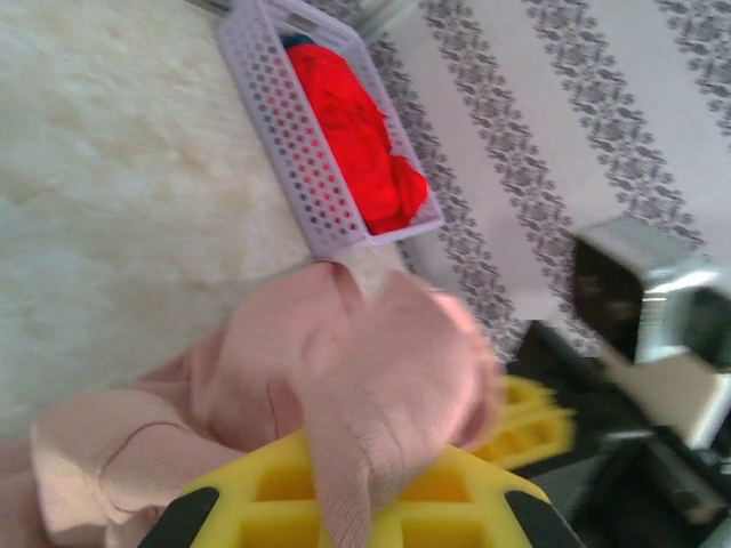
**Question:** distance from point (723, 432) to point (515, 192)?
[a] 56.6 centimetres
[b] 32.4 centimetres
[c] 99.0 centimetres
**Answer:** a

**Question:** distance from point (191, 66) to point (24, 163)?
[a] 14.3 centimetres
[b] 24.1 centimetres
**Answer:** b

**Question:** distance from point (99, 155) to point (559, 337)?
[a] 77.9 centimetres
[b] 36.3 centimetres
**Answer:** b

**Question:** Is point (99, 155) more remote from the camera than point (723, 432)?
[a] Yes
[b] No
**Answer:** a

